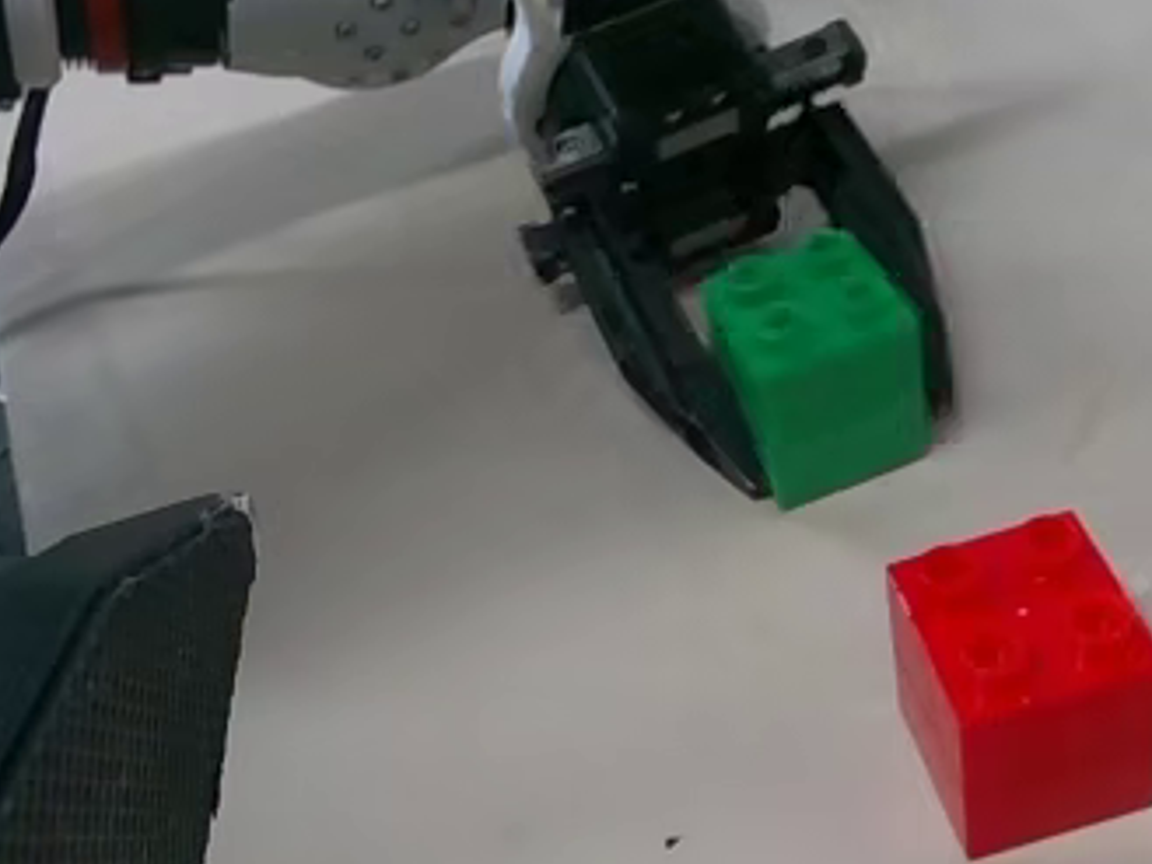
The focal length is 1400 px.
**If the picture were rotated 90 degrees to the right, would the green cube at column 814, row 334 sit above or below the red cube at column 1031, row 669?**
Above

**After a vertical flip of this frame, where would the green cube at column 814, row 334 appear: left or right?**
Right

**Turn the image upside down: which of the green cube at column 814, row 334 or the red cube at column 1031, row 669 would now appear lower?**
The green cube

